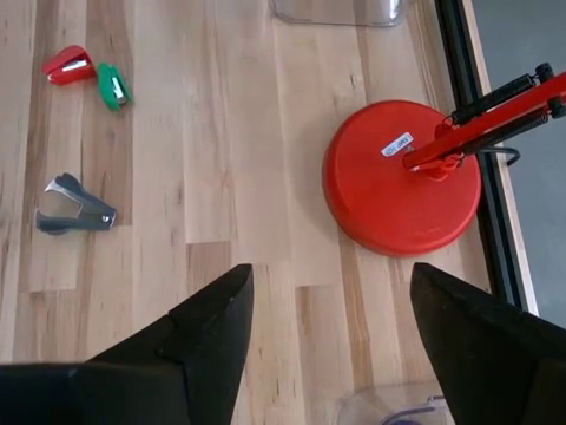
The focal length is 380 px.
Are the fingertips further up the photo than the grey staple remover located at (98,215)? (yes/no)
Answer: no
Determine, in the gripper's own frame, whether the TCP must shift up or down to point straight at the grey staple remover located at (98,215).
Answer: down
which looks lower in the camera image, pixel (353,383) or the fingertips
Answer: pixel (353,383)
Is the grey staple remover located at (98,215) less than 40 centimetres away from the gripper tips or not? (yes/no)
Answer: yes
